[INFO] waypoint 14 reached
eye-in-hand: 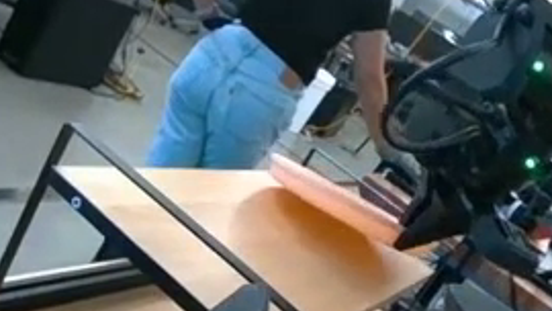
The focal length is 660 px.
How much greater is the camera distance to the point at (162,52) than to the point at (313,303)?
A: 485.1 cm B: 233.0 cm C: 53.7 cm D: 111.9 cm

A

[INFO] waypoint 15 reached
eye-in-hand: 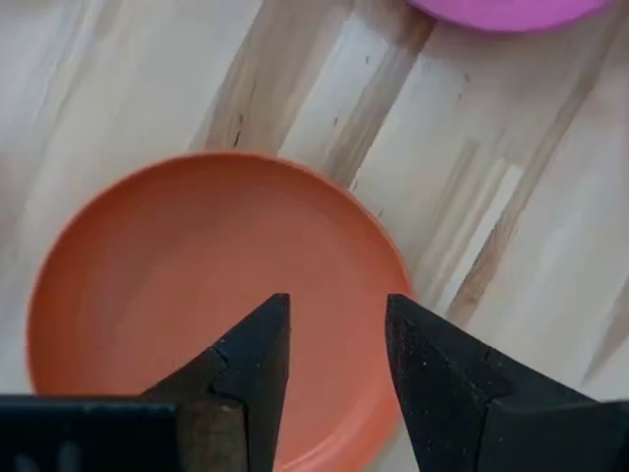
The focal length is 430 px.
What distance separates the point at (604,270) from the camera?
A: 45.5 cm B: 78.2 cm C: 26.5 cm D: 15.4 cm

C

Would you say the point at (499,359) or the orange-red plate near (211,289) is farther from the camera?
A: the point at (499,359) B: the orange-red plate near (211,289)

B

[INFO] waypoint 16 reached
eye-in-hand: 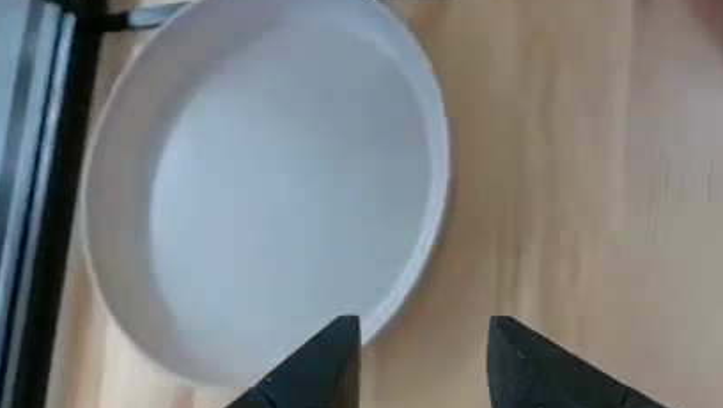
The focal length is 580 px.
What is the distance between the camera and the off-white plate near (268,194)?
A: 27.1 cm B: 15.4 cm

A

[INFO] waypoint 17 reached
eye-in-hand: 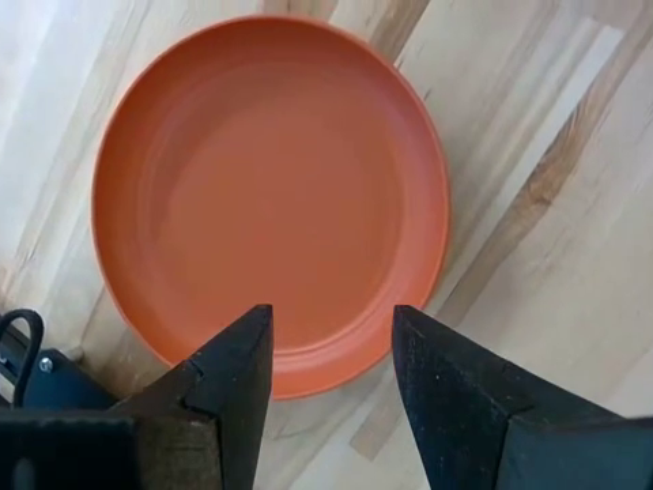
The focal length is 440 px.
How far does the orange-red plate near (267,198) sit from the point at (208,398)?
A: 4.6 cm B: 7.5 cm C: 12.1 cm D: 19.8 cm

D

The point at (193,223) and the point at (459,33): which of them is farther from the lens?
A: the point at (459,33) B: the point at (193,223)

B

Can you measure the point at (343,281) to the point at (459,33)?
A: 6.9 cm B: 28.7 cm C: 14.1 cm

C

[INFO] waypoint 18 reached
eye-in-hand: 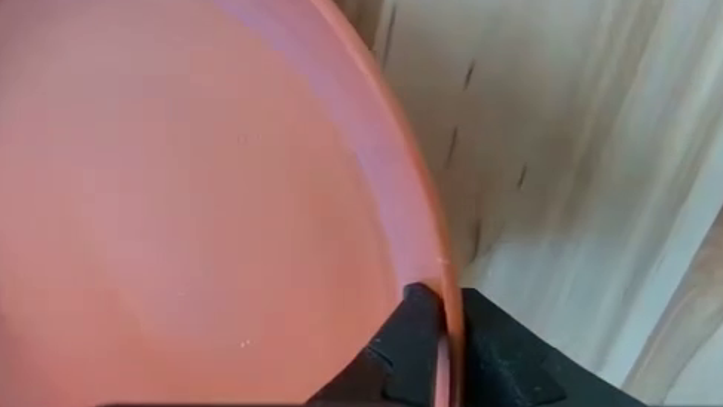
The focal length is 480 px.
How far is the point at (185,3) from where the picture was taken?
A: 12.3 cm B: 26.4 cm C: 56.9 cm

A

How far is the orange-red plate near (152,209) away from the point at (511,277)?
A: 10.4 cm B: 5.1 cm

A

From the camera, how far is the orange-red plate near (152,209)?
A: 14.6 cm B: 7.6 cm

A

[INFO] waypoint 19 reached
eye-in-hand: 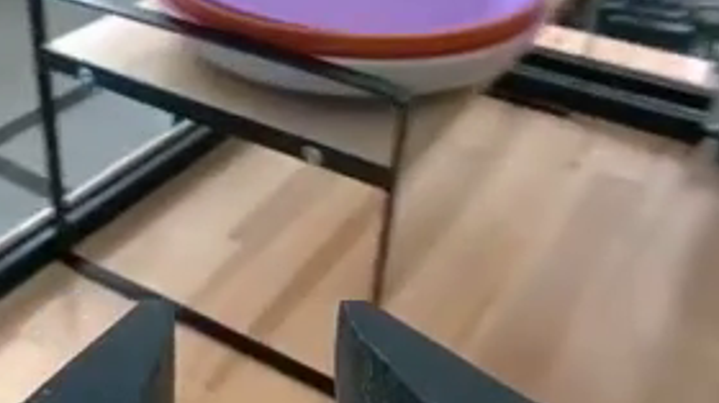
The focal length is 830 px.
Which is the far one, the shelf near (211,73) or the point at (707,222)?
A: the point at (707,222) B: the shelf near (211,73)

A

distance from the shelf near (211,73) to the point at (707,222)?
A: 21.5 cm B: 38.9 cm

B

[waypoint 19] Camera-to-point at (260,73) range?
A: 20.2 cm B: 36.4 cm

B

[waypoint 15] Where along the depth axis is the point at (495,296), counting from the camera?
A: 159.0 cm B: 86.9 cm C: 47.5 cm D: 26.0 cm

D

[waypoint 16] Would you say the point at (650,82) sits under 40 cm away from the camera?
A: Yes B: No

A

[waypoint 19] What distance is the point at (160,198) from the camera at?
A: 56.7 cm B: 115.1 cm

A

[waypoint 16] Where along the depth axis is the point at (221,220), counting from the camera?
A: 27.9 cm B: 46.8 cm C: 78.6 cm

A

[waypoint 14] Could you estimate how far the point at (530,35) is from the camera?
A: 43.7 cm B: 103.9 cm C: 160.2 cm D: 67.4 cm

A

